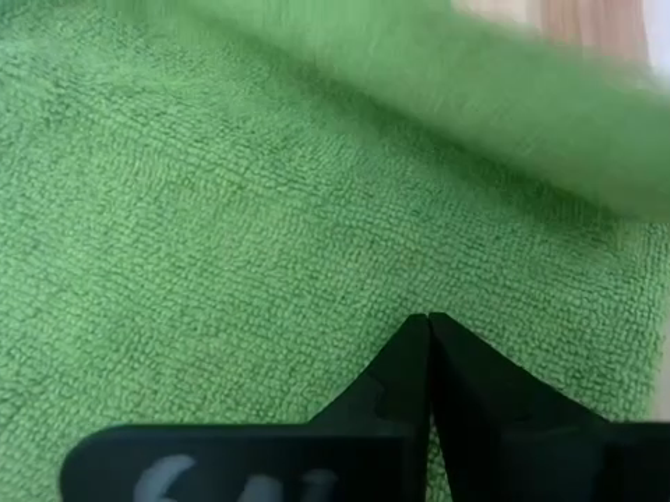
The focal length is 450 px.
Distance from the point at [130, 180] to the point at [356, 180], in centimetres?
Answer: 6.2 cm
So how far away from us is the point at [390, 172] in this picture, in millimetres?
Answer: 127 mm
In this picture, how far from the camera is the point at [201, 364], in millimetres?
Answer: 110 mm
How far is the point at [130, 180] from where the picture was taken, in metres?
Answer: 0.129 m
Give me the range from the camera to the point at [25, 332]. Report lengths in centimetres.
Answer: 11.3 cm
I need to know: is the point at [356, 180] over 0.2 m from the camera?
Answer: no
